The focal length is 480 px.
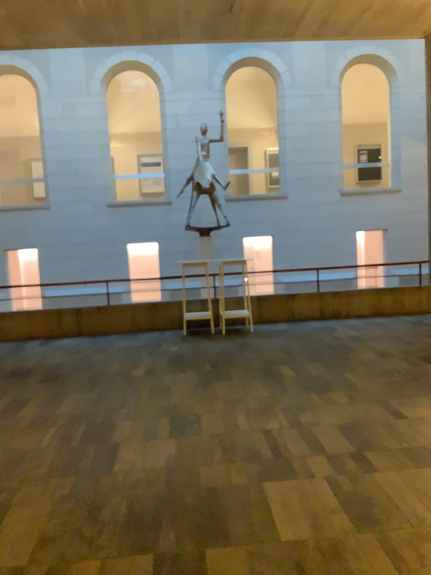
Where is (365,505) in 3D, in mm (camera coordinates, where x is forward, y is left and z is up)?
(2711, -853, -1263)

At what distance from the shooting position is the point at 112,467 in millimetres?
3289

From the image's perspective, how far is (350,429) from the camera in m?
3.74

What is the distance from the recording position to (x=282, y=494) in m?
2.85

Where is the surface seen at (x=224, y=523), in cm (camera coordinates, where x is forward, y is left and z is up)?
(261, -5, -131)

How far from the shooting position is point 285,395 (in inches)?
179

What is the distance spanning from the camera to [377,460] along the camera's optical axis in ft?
10.6

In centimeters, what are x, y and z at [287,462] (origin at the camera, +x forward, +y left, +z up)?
(325, -49, -122)

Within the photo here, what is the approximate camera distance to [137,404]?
4492mm

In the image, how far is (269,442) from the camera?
141 inches

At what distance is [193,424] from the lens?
13.0 ft

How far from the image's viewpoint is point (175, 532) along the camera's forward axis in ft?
8.37

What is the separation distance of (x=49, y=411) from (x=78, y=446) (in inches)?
37.0

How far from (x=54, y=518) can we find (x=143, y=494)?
52 cm
